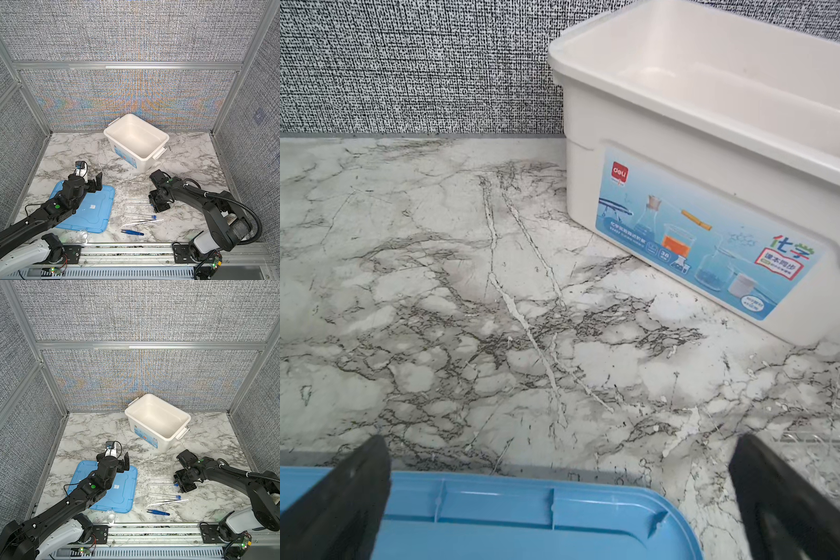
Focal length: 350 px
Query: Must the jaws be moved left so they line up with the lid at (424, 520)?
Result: Yes.
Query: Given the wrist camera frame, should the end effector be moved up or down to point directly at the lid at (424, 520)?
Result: Down, as the camera sees it.
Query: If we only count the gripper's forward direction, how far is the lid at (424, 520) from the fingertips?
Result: 0.067 metres from the fingertips.
